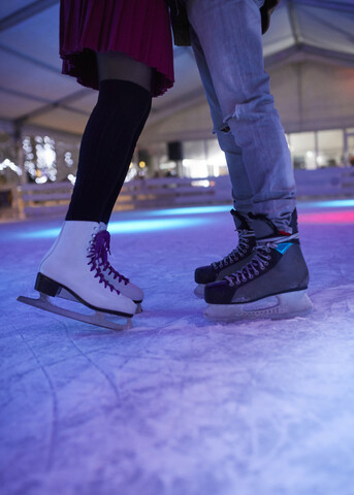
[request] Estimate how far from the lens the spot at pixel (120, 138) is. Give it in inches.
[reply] The spot at pixel (120, 138) sits about 68.0 inches away.
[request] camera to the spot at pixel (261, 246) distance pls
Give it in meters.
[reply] That's 1.803 meters.
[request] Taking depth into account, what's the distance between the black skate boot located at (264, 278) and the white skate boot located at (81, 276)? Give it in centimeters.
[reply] That's roughly 45.4 centimeters.
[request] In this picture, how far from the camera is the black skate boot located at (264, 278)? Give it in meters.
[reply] The black skate boot located at (264, 278) sits about 1.754 meters away.
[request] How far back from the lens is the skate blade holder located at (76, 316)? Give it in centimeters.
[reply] I'd say 166.7 centimeters.
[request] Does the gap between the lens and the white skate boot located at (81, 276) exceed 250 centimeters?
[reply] No
